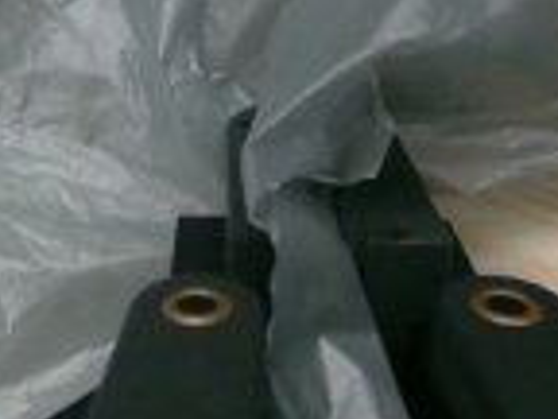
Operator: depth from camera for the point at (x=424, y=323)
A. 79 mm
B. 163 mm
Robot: A. 79 mm
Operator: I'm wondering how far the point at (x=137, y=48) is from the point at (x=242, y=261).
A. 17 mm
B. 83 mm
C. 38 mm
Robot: C. 38 mm
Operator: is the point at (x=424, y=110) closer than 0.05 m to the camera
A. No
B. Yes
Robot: A. No
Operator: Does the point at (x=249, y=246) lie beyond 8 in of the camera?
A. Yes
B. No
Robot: B. No
